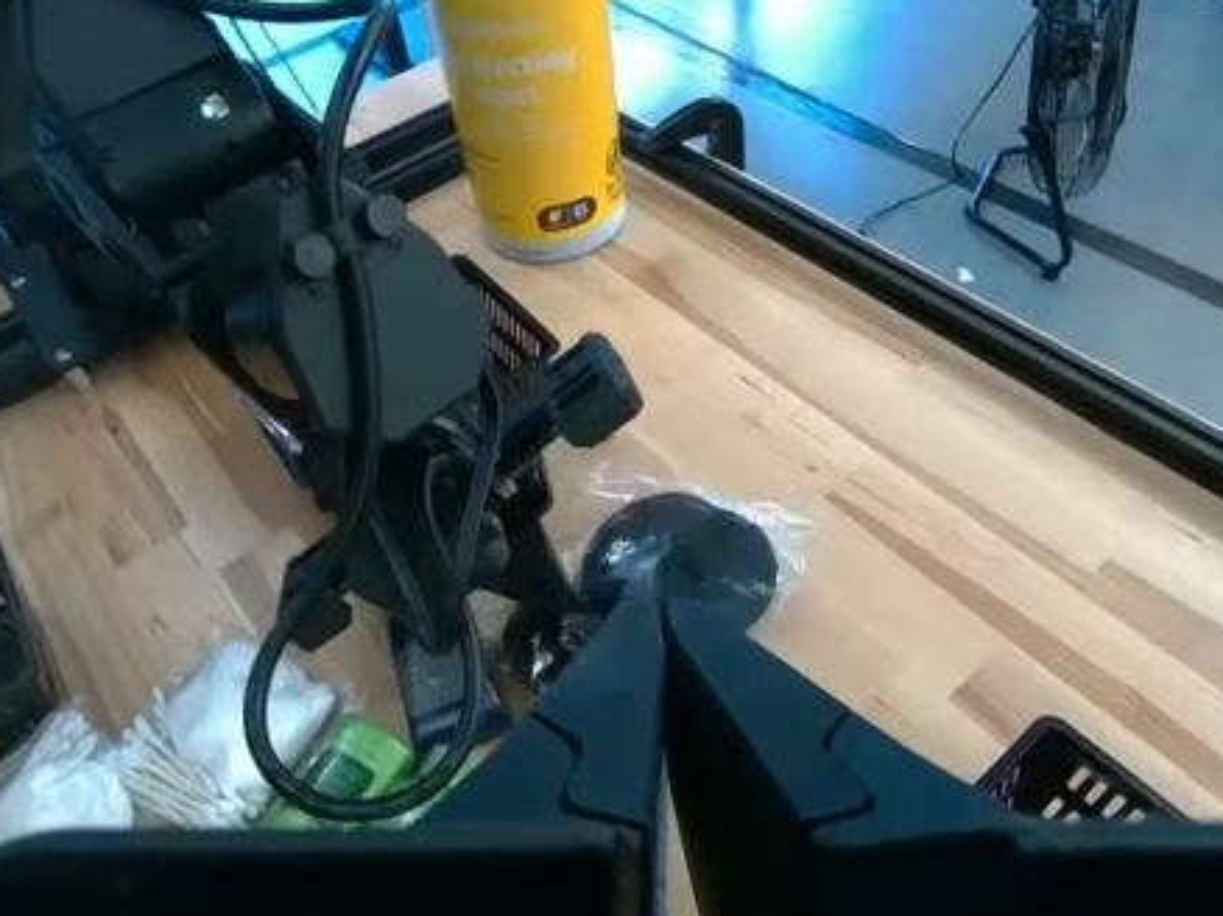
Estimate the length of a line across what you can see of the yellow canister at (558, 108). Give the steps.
True size ≈ 10.1 cm
Endpoints: (455, 120), (616, 102)
Size in the image = √((616 - 455)² + (120 - 102)²) = 162 px
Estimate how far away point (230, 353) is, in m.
0.31
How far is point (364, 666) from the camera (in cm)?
43.4
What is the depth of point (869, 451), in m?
0.49
